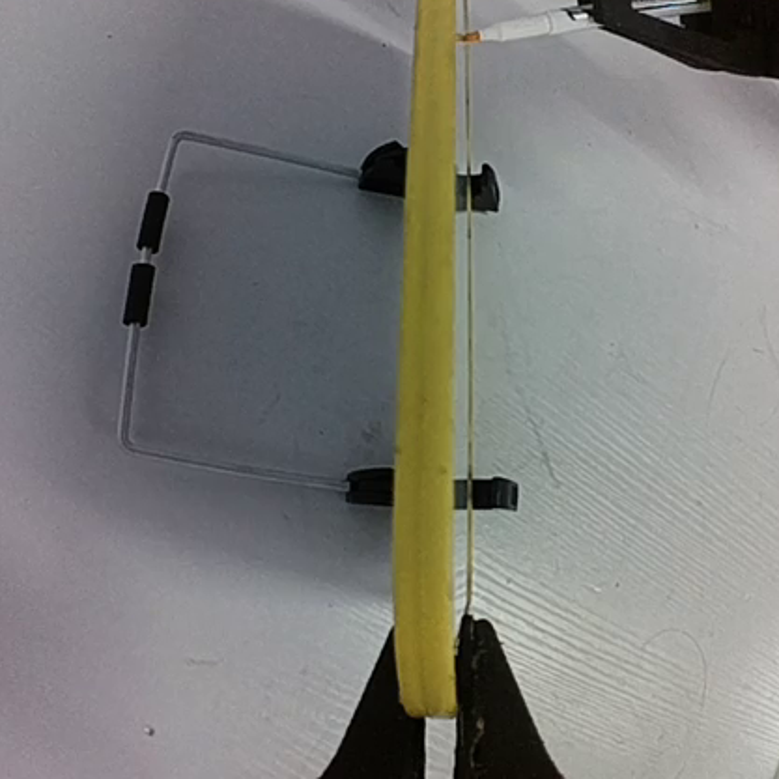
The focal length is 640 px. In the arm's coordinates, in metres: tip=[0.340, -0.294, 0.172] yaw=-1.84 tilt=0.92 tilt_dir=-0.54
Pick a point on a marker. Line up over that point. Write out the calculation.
Marker: pixel (565, 21)
Where the gripper would land: (310, 608)
Error right in the picture ~ 0.060 m
Error up in the picture ~ 0.211 m
Picture right, in the arm's axes = (cos(yaw), sin(yaw)) = (cos(-1.84), sin(-1.84)) = (-0.266, -0.964)
Picture up, in the arm's axes = (-sin(yaw), cos(yaw)) = (0.964, -0.266)
Move = error right * picture right + error up * picture up = 0.060 * (-0.266, -0.964) + 0.211 * (0.964, -0.266) = (0.187, -0.114) m
Target = tip + move = (0.340, -0.294) + (0.187, -0.114) = (0.527, -0.408) m
Length of the move = sqrt(0.187**2 + (-0.114)**2) = 0.219 m
Lined up before moving (within 0.02 m)? 0.219 >= 0.02, so no
